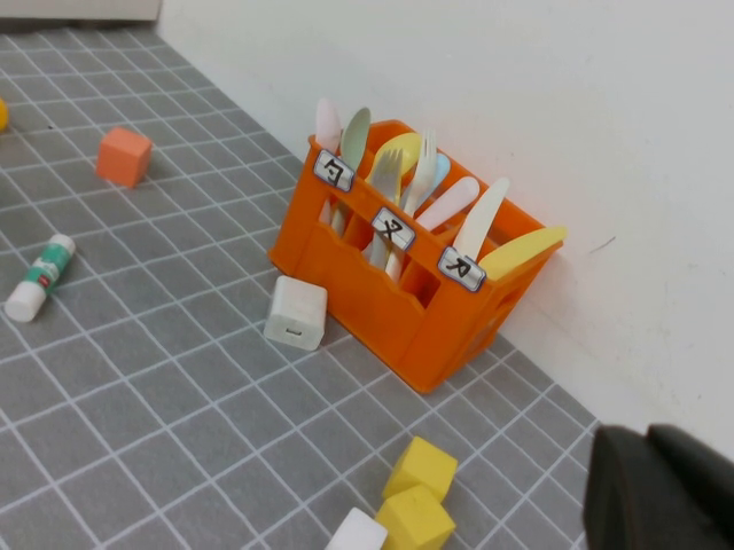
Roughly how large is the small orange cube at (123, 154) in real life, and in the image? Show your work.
Real size ≈ 4.9 cm
Opposite edges: (115, 182), (131, 132)
Size in the image = sqrt((131 - 115)^2 + (182 - 132)^2) = 52 px
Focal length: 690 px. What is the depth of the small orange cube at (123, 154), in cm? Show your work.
Distance = focal length * real size / size in the image = 690 * 4.9 / 52 = 65.0 cm
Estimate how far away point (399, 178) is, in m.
0.566
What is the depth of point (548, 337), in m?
0.659
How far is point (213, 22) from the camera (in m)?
0.828
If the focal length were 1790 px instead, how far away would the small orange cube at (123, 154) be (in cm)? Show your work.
Distance = focal length * real size / size in the image = 1790 * 4.9 / 52 = 168.7 cm
